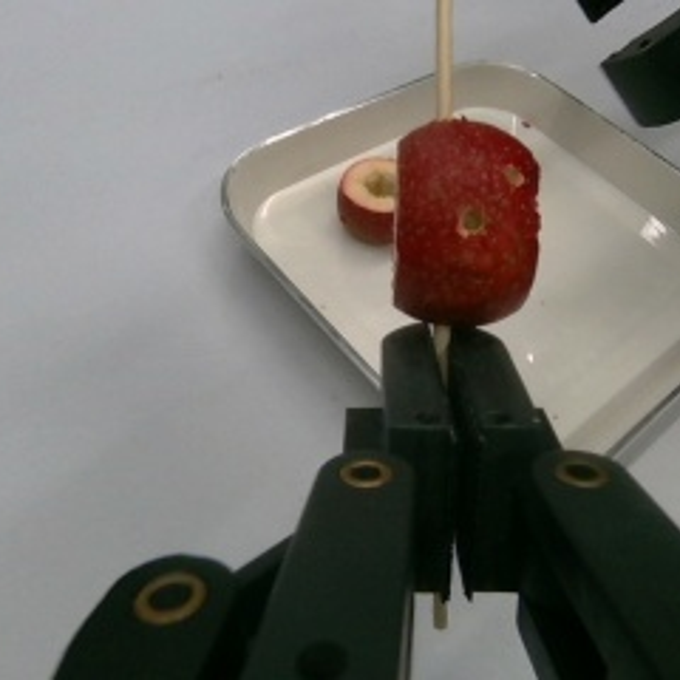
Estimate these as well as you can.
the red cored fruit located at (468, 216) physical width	21 mm
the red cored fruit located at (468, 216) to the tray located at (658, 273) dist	158 mm
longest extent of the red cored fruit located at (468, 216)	31 mm
